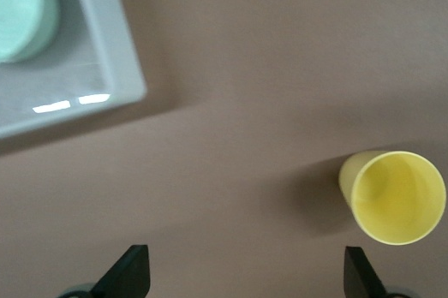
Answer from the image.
### How far is the yellow cup at pixel x=397, y=197 from my fingertips? I need it in cm. Format: JSON
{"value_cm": 20.0}

### Does the end effector need a leftward or rightward shift to align with the mint-green bowl at pixel x=14, y=8? Format: JSON
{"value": "left"}

### What distance along the pointing axis separates the jaws from the mint-green bowl at pixel x=14, y=8? I need it in cm. Format: JSON
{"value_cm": 17.1}

